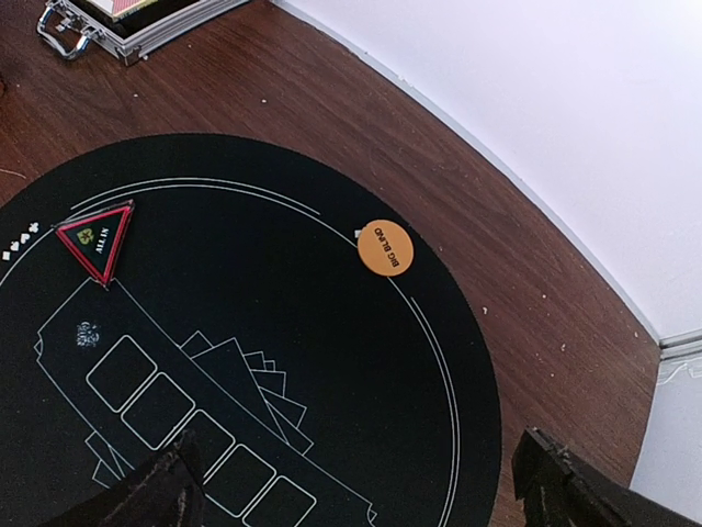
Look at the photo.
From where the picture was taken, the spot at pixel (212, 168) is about 27.8 cm away.
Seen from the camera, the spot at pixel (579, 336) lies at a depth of 35.8 cm.
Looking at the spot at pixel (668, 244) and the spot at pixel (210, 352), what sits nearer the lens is the spot at pixel (210, 352).
